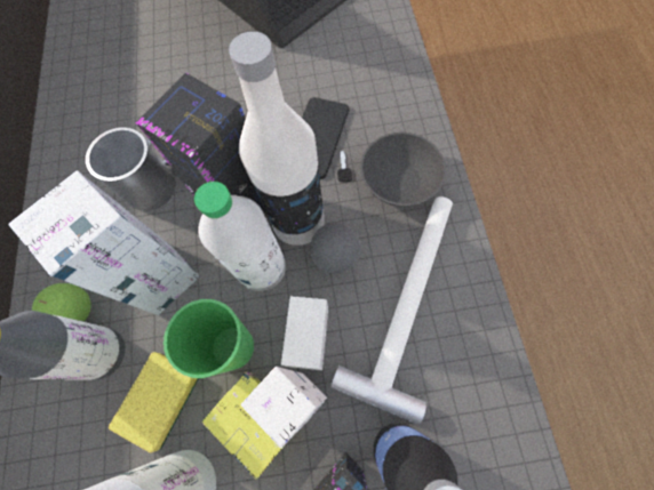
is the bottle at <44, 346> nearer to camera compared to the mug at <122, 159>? yes
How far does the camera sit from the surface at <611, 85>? approx. 165.1 cm
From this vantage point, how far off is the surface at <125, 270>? approx. 39.3 cm
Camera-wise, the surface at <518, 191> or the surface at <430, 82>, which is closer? the surface at <430, 82>
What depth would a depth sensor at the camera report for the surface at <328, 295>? approx. 51.0 cm
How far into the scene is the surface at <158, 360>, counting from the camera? approx. 46.5 cm
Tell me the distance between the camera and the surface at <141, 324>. approx. 50.7 cm
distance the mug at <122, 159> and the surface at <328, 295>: approx. 36.1 cm
